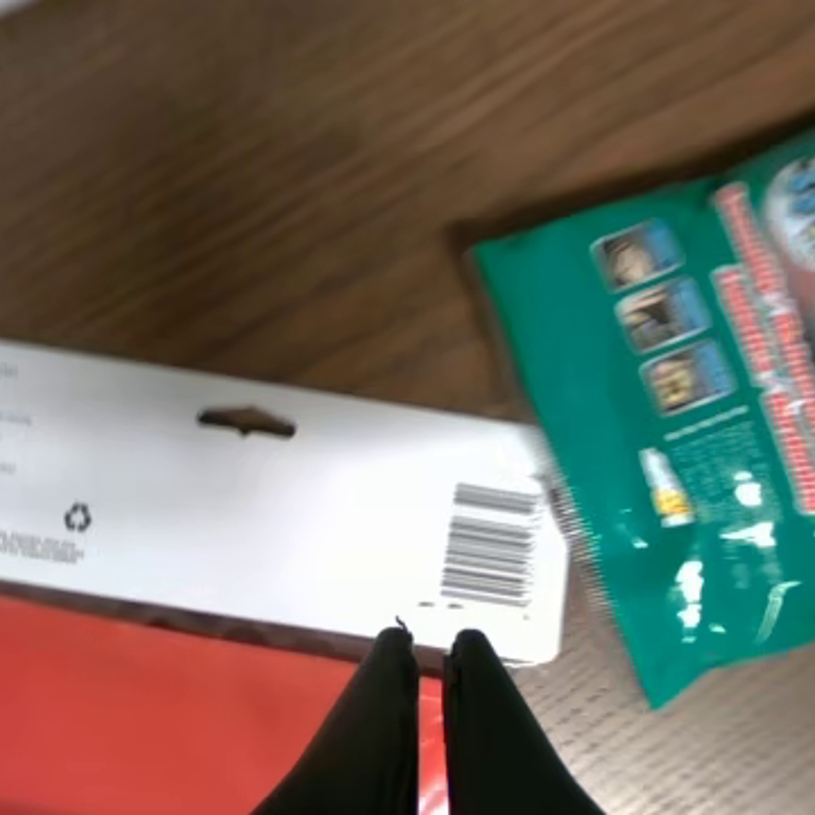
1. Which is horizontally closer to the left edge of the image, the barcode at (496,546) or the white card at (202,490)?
the white card
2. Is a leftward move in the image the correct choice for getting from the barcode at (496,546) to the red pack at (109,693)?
yes
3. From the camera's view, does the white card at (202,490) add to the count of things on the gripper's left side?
yes
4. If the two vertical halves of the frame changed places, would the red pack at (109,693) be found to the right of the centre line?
yes
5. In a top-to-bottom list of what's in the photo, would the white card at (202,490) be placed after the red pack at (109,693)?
no
